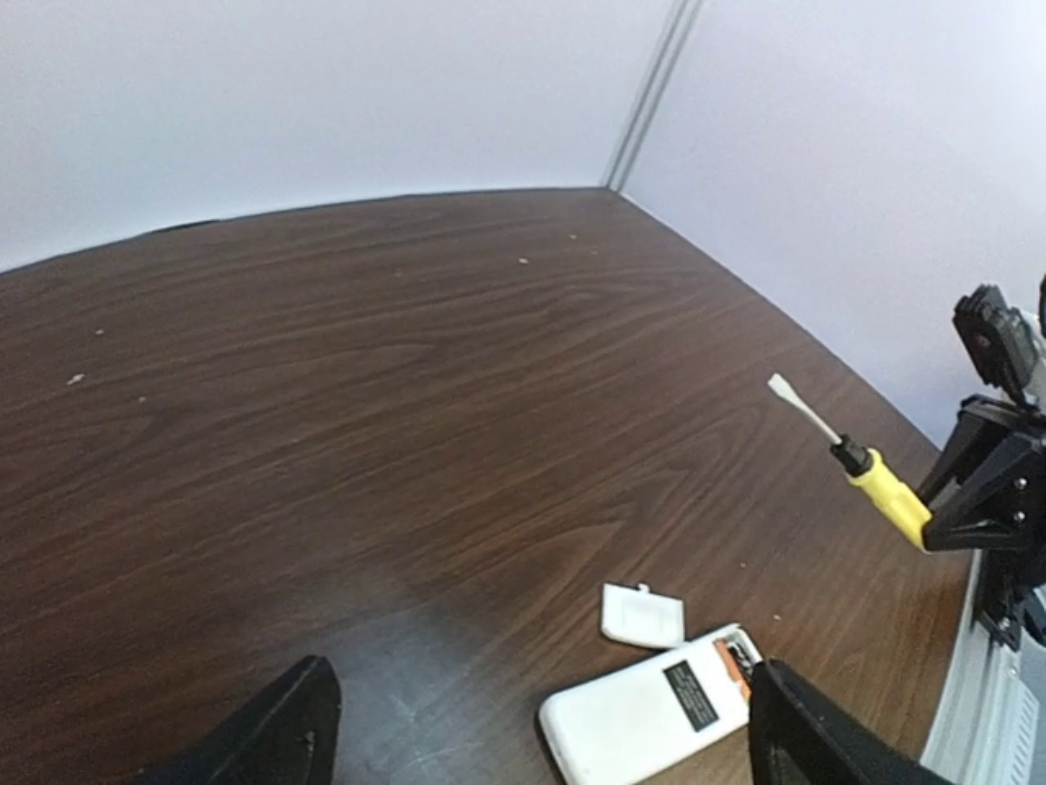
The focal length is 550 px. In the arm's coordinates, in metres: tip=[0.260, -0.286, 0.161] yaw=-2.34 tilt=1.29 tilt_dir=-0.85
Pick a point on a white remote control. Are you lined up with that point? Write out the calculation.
White remote control: at (615, 728)
Where the gripper would land if it went straight down: below the picture
Error right in the picture ≈ 0.077 m
Error up in the picture ≈ 0.036 m
Picture right, in the arm's axes = (cos(yaw), sin(yaw)) = (cos(-2.34), sin(-2.34)) = (-0.696, -0.718)
Picture up, in the arm's axes = (-sin(yaw), cos(yaw)) = (0.718, -0.696)
Move = error right × picture right + error up × picture up = 0.077 × (-0.696, -0.718) + 0.036 × (0.718, -0.696) = (-0.028, -0.080) m
Target = tip + move = (0.260, -0.286) + (-0.028, -0.080) = (0.232, -0.366) m
Distance to move = √((-0.028)² + (-0.080)²) = 0.085 m
Lined up (within 0.02 m)? 0.085 ≥ 0.02, so no
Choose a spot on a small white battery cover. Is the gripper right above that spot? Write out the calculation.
Small white battery cover: at (648, 620)
Where the gripper would land if it went straight down: below the picture
Error right in the picture ≈ 0.107 m
Error up in the picture ≈ 0.104 m
Picture right, in the arm's axes = (cos(yaw), sin(yaw)) = (cos(-2.34), sin(-2.34)) = (-0.696, -0.718)
Picture up, in the arm's axes = (-sin(yaw), cos(yaw)) = (0.718, -0.696)
Move = error right × picture right + error up × picture up = 0.107 × (-0.696, -0.718) + 0.104 × (0.718, -0.696) = (0.000, -0.149) m
Target = tip + move = (0.260, -0.286) + (0.000, -0.149) = (0.260, -0.435) m
Distance to move = √(0.000² + (-0.149)²) = 0.149 m
Lined up (within 0.02 m)? 0.149 ≥ 0.02, so no
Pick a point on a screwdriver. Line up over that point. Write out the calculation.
Screwdriver: at (894, 499)
Where the gripper would land if it went straight down: below the picture
Error right in the picture ≈ 0.186 m
Error up in the picture ≈ 0.107 m
Picture right, in the arm's axes = (cos(yaw), sin(yaw)) = (cos(-2.34), sin(-2.34)) = (-0.696, -0.718)
Picture up, in the arm's axes = (-sin(yaw), cos(yaw)) = (0.718, -0.696)
Move = error right × picture right + error up × picture up = 0.186 × (-0.696, -0.718) + 0.107 × (0.718, -0.696) = (-0.053, -0.208) m
Target = tip + move = (0.260, -0.286) + (-0.053, -0.208) = (0.207, -0.494) m
Distance to move = √((-0.053)² + (-0.208)²) = 0.215 m
Lined up before the move (within 0.02 m)? 0.215 ≥ 0.02, so no
